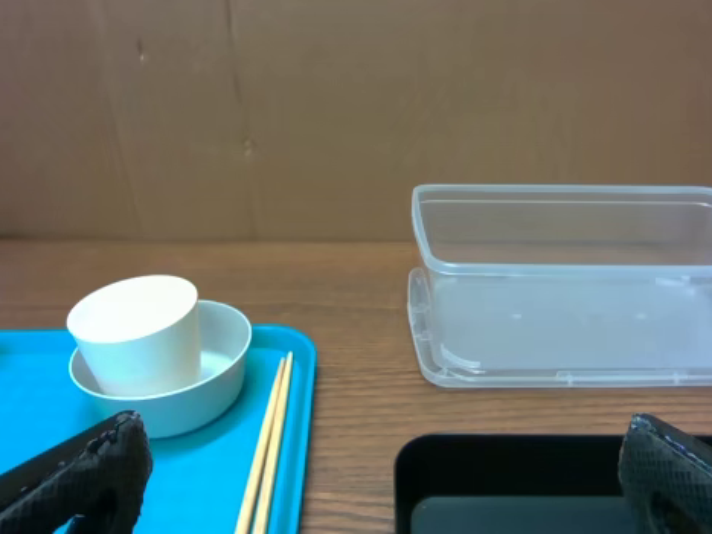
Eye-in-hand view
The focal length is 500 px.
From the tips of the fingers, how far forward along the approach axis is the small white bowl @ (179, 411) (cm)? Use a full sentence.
Along the tool axis, the small white bowl @ (179, 411) sits beyond the tool tip by 17.9 cm.
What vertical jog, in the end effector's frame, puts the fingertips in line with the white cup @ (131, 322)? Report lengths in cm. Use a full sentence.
The up/down offset of the white cup @ (131, 322) from the tool axis, in the tool frame, is 9.7 cm down.
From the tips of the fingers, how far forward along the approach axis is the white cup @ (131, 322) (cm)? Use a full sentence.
Along the tool axis, the white cup @ (131, 322) sits beyond the tool tip by 19.5 cm.
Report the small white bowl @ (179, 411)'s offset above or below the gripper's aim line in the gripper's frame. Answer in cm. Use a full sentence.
The up/down offset of the small white bowl @ (179, 411) from the tool axis, in gripper coordinates, is 15.4 cm down.
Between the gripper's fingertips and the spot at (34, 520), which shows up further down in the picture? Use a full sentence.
The spot at (34, 520) is further down in the picture.
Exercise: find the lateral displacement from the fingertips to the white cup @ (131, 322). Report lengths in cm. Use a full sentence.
Taken left-right from the claw, the white cup @ (131, 322) is located 16.1 cm to the left.
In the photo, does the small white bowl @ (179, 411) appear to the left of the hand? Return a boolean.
true
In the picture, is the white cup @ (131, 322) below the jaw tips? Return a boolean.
False.
